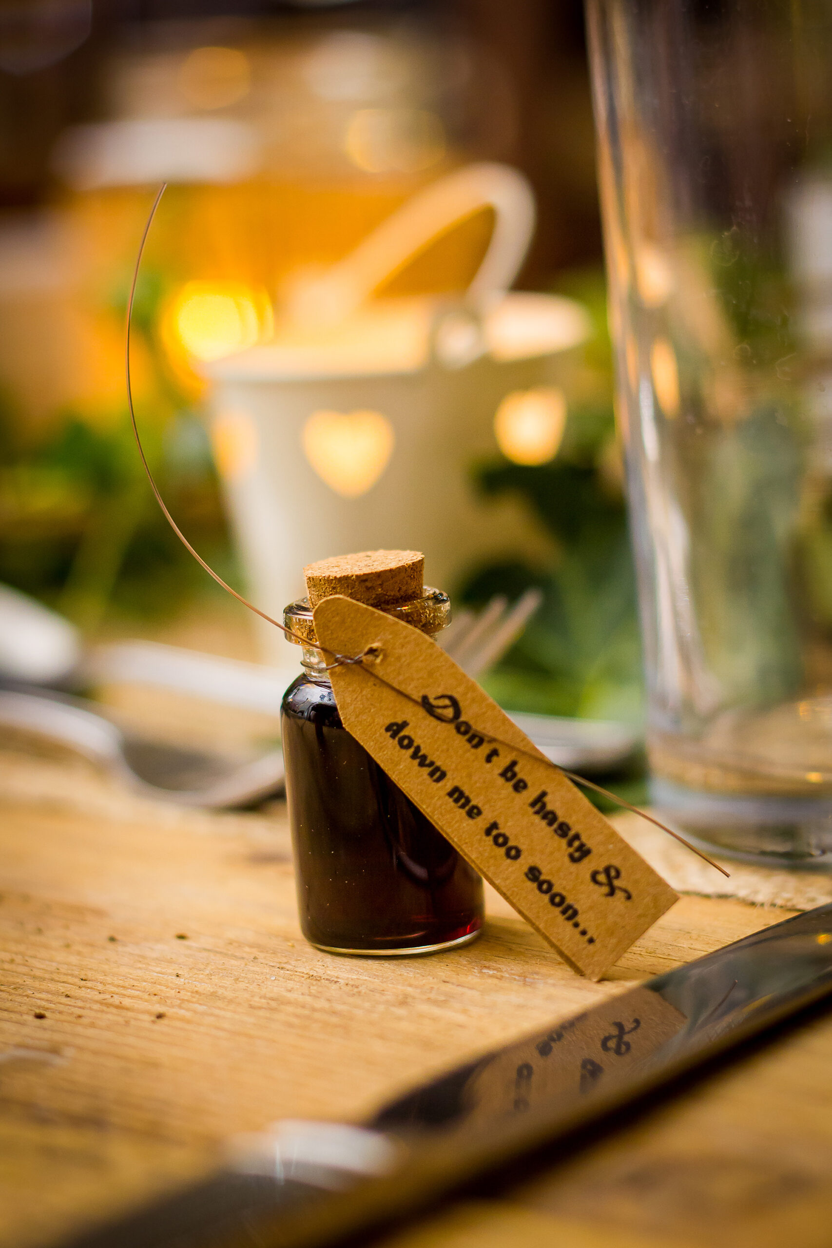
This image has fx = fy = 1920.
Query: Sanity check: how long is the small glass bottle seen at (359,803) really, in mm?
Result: 57 millimeters
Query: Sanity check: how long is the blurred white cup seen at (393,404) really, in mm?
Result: 106 millimeters
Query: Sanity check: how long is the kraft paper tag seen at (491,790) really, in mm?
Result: 65 millimeters
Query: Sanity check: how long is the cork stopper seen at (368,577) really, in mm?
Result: 17 millimeters
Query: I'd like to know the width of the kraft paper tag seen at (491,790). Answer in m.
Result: 0.017 meters
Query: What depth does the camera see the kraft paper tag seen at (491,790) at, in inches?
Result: 10.6 inches
